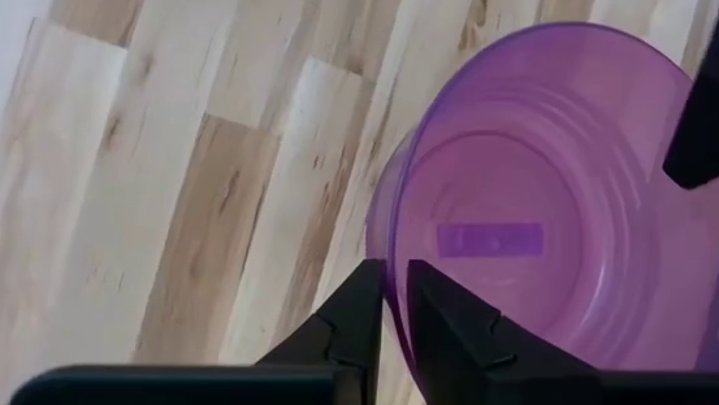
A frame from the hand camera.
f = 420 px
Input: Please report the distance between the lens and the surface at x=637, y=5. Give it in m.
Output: 0.310 meters.
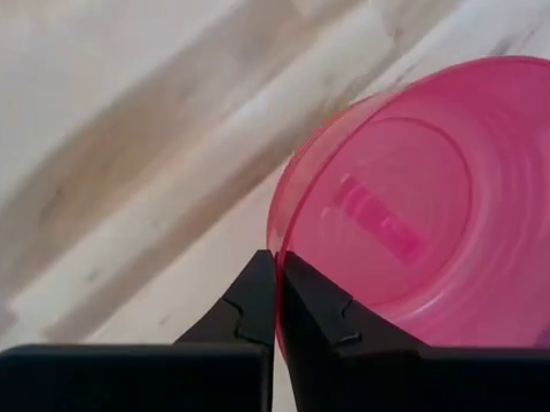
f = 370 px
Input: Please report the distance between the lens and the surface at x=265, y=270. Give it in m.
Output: 0.090 meters.
